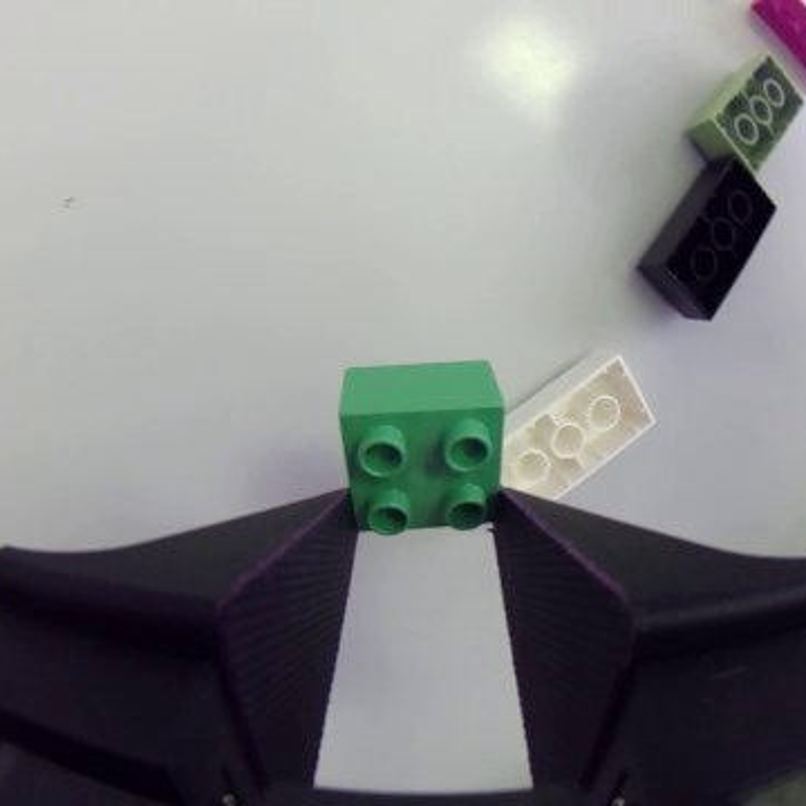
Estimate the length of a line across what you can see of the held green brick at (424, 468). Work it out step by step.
Actual size ≈ 3.6 cm
Opposite edges: (418, 363), (428, 526)
Size in pixels = sqrt((428 - 418)^2 + (526 - 363)^2) = 163 px
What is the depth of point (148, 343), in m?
0.174
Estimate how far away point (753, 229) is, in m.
0.169
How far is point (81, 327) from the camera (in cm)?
17.0
